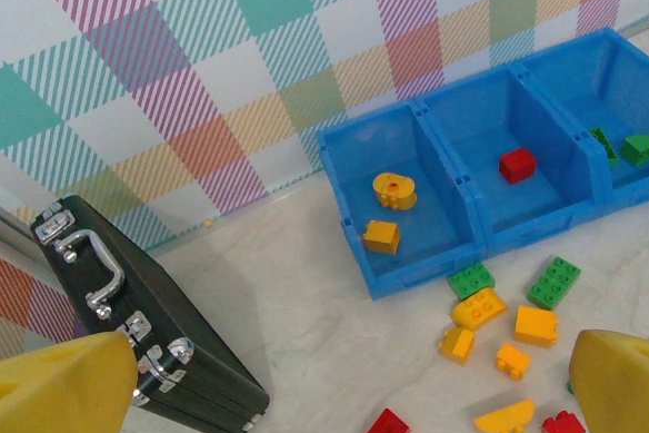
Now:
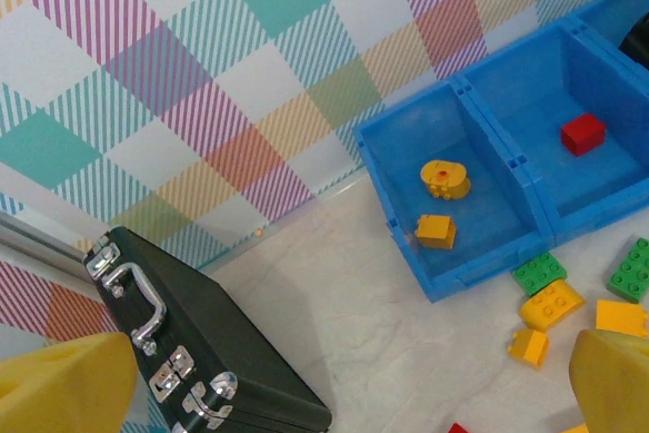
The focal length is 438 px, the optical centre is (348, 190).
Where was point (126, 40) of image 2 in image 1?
[112, 13]
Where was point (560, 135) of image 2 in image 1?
[499, 164]
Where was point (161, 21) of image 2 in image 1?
[151, 1]
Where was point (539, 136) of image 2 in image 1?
[481, 162]
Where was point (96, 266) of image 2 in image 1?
[46, 231]
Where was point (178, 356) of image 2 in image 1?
[135, 321]
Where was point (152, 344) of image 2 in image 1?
[107, 308]
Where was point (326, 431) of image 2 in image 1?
[262, 413]
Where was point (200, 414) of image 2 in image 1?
[155, 375]
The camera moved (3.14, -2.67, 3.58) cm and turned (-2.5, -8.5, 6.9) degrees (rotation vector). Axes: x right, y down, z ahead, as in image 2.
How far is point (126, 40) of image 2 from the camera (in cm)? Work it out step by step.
Same point in image 1: (112, 13)
Lens distortion: small
Corrected for the turn = (112, 13) rotated by (2.5, 8.5, -6.9) degrees = (168, 28)
Parallax in x = 168 - 126 = 42 px
Pixels from centre = 168 - 348 = -180 px
Depth = (focal length * move right - pixels from centre * move ahead) / parallax = (438 * 3.14 - (-180) * 3.58) / 42 = (1375.32 - (-644.4)) / 42 = 2019.72 / 42 = 48.1 cm
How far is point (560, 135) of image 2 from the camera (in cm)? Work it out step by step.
Same point in image 1: (499, 164)
Lens distortion: small
Corrected for the turn = (499, 164) rotated by (2.5, 8.5, -6.9) degrees = (571, 119)
Parallax in y = 119 - 135 = -16 px
Pixels from centre = 119 - 190 = -71 px
Depth = (focal length * move down - pixels from centre * move ahead) / parallax = (438 * (-2.67) - (-71) * 3.58) / (-16) = (-1169.46 - (-254.18)) / (-16) = -915.28 / (-16) = 57.2 cm
